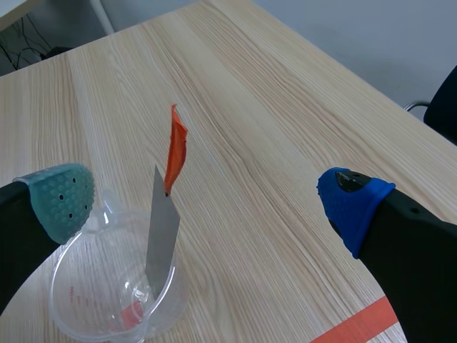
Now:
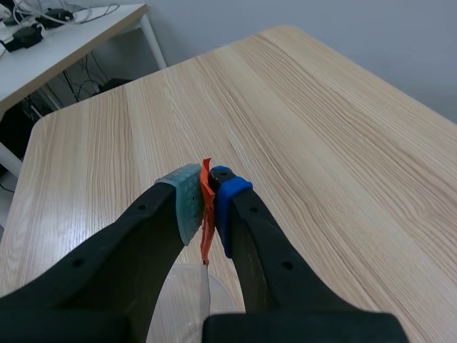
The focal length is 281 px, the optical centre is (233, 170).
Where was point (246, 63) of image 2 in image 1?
[192, 30]
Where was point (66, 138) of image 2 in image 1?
[5, 108]
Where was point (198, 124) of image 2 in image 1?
[144, 91]
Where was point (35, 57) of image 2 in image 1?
out of view
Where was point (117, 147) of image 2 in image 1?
[63, 116]
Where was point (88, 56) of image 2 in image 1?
[25, 22]
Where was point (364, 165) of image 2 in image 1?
[295, 124]
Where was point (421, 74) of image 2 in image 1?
[360, 43]
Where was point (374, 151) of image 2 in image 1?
[304, 111]
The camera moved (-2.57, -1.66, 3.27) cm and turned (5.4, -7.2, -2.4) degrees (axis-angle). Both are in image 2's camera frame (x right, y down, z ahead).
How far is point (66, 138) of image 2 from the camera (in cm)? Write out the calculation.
Match in image 1: (5, 108)
Lens distortion: small
With the camera's turn undone = (5, 108) rotated by (-5.4, 7.2, 2.4) degrees = (63, 132)
Parallax in y = 132 - 138 = -6 px, too small to triangulate
Estimated depth ≈ 50.3 cm
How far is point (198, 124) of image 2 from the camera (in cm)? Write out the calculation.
Match in image 1: (144, 91)
Lens distortion: small
With the camera's turn undone = (144, 91) rotated by (-5.4, 7.2, 2.4) degrees = (186, 118)
Parallax in x = 186 - 198 = -12 px
Pixels from centre = 186 - 233 = -47 px
Depth = (focal length * move right - pixels from centre * move ahead) / parallax = (281 * (-2.57) - (-47) * 3.27) / (-12) = (-722.17 - (-153.69)) / (-12) = -568.48 / (-12) = 47.4 cm
